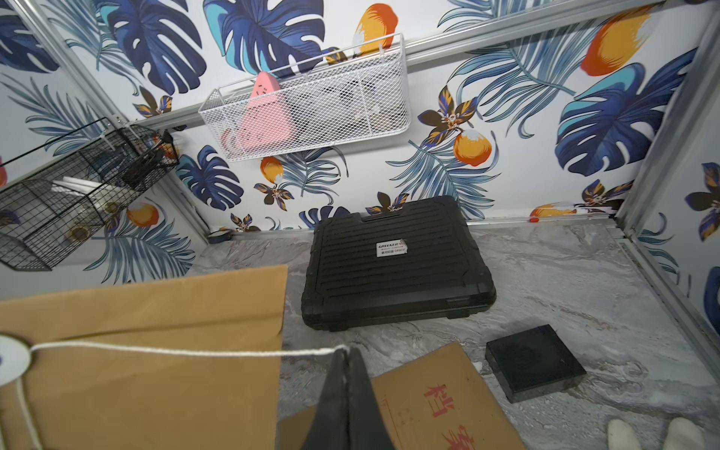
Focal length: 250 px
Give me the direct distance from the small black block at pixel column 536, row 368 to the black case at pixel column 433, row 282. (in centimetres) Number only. 18.3
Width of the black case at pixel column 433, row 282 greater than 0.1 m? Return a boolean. true
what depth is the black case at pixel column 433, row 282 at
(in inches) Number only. 18.7
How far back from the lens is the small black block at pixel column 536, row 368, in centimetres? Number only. 37.0
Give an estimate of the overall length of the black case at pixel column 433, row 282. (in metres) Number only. 0.363
